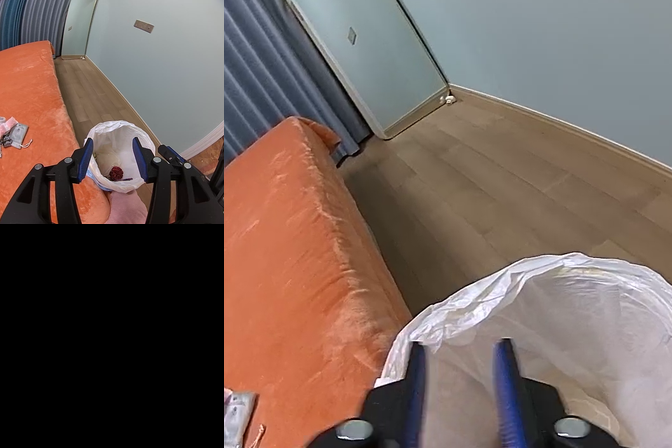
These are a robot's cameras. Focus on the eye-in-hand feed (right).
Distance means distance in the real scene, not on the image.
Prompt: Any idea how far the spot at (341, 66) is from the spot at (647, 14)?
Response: The distance is about 1.649 m.

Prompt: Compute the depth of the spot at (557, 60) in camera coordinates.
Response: Roughly 1.144 m.

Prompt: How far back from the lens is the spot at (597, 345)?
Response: About 0.367 m.

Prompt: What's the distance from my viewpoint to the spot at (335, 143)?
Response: Depth: 1.656 m.

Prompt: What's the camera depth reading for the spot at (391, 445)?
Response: That's 0.076 m.

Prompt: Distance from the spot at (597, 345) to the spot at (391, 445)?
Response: Roughly 0.342 m in a straight line.

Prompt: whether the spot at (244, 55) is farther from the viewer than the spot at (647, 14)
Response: yes

